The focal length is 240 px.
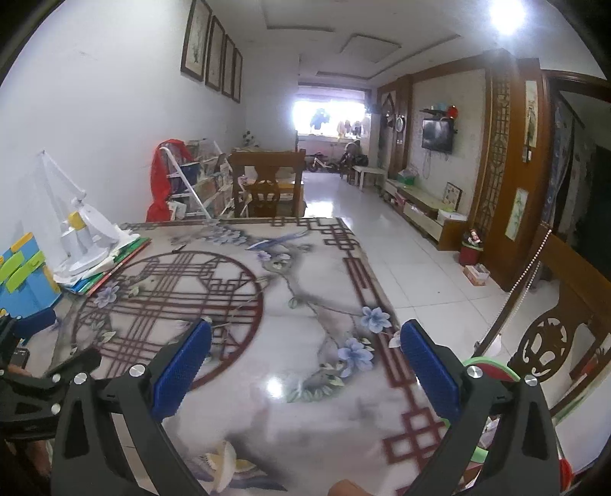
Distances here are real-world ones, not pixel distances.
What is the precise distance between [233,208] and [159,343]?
1416mm

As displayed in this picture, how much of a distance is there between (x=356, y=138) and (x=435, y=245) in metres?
3.828

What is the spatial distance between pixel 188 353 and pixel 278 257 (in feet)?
1.591

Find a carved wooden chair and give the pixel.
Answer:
(554, 336)

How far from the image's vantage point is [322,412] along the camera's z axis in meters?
0.240

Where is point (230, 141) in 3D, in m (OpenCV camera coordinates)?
(-0.929, -1.415, 2.536)

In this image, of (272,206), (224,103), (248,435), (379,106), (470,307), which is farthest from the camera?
(379,106)

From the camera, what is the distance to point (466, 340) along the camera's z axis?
1210 mm

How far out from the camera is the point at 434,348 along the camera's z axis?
0.260 ft

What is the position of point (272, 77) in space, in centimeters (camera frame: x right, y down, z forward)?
(-49.4, -269.6, 274.3)

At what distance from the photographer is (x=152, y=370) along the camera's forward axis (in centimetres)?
6.4

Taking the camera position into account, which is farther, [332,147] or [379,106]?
[332,147]

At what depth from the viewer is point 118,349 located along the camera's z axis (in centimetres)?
27.7

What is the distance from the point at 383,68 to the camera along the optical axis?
2.967 meters

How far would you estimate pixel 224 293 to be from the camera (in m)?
0.436

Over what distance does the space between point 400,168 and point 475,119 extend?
78.50 inches

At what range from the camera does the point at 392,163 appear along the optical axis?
159.94 inches

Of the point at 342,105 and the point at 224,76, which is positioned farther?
the point at 342,105
